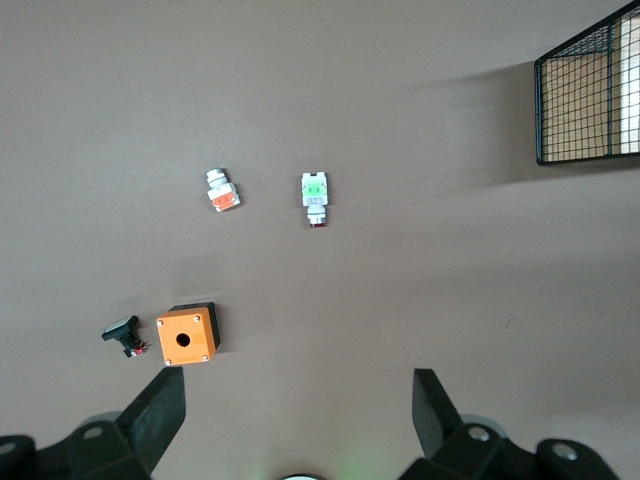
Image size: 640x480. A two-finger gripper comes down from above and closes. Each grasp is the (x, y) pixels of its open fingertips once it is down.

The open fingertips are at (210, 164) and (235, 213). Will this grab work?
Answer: Yes

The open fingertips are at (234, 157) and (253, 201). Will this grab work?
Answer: No

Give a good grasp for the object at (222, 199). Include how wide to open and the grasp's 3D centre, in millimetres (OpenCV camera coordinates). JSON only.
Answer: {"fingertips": [[207, 197], [239, 180]], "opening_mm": 58, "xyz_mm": [-157, -87, 608]}

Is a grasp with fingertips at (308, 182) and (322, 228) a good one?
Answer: No

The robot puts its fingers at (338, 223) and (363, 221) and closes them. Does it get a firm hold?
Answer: No

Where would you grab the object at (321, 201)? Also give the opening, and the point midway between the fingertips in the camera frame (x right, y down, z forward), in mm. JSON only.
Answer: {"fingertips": [[298, 198], [332, 196]], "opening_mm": 54, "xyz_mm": [-12, -72, 607]}

